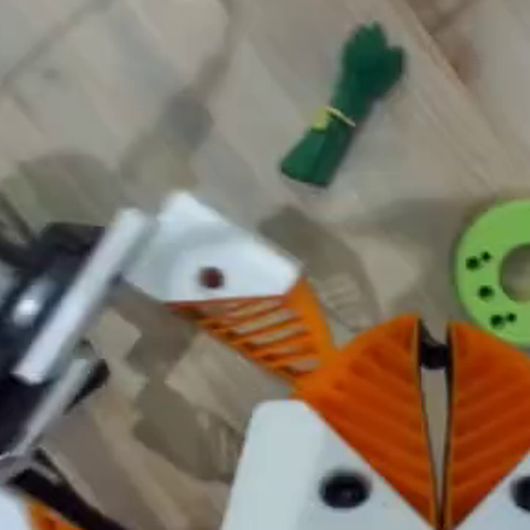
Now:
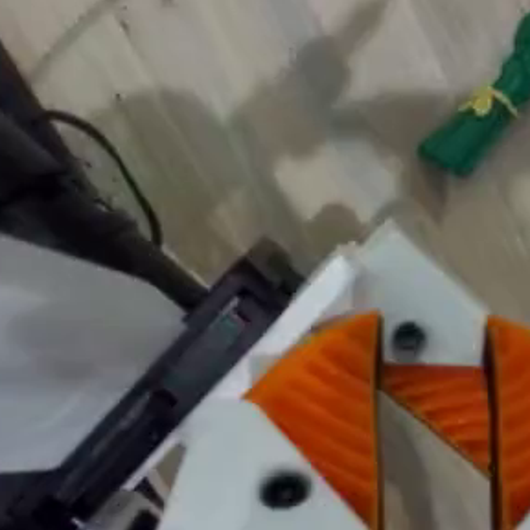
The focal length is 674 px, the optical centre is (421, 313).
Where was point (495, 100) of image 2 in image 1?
[331, 115]
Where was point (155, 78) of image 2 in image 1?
[50, 141]
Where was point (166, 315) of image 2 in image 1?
out of view
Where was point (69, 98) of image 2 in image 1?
out of view
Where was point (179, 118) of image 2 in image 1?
[74, 172]
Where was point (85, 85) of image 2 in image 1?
out of view
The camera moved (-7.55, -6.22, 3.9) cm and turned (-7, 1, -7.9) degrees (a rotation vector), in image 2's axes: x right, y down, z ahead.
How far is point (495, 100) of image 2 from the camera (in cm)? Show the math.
Match in image 1: (331, 115)
Lens distortion: small
Without the rotation = (331, 115) rotated by (7, -1, 7.9) degrees = (350, 9)
Disparity in x = 350 - 495 = -145 px
Pixels from centre = 350 - 421 = -71 px
Depth = (focal length * move right - pixels from centre * move ahead) / disparity = (674 * (-7.55) - (-71) * 3.9) / (-145) = (-5088.7 - (-276.9)) / (-145) = -4811.8 / (-145) = 33.2 cm
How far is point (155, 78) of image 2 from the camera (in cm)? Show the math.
Match in image 1: (50, 141)
Lens distortion: small
Without the rotation = (50, 141) rotated by (7, -1, 7.9) degrees = (52, -6)
Disparity in x = 52 - 155 = -103 px
Pixels from centre = 52 - 421 = -369 px
Depth = (focal length * move right - pixels from centre * move ahead) / disparity = (674 * (-7.55) - (-369) * 3.9) / (-103) = (-5088.7 - (-1439.1)) / (-103) = -3649.6 / (-103) = 35.4 cm
